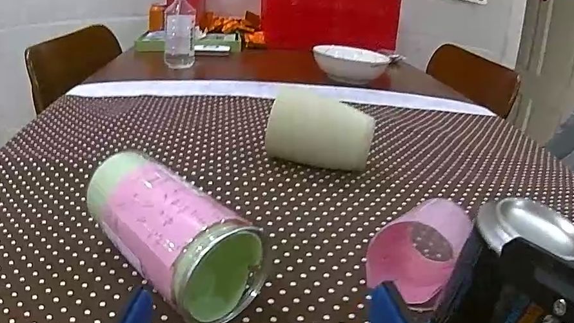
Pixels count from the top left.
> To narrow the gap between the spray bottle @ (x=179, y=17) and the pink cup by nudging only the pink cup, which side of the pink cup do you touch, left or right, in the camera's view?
right
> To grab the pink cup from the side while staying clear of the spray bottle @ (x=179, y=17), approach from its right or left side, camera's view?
right
